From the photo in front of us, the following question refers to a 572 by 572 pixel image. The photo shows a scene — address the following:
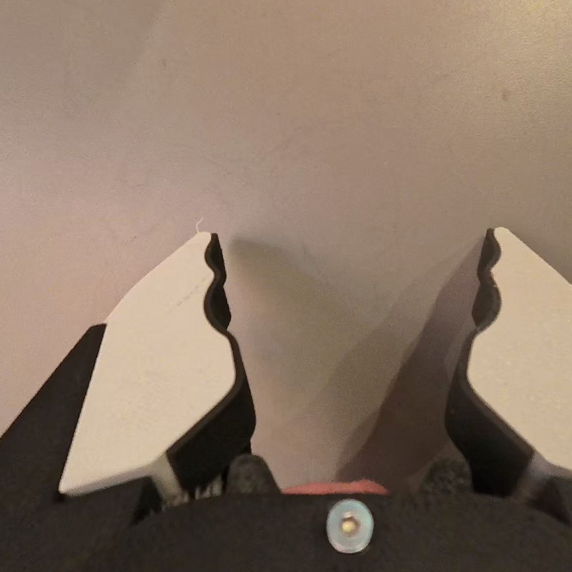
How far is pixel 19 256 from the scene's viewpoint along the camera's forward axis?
0.583ft

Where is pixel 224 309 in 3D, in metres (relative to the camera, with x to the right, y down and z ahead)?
(-0.015, 0.006, 0.109)

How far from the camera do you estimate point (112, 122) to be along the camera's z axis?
0.165m

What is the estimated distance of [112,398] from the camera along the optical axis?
0.078 meters

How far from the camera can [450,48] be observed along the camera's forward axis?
0.422 ft

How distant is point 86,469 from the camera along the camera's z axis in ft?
0.222

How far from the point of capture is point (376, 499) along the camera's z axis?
52 millimetres

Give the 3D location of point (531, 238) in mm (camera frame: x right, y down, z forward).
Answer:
(90, -18, 125)

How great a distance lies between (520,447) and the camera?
0.189ft

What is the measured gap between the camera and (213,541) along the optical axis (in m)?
0.052

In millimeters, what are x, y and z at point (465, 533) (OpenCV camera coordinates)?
(23, 31, 47)

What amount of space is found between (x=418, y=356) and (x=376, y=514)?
9.5 cm

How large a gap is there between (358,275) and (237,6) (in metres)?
0.116

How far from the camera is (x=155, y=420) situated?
0.073m
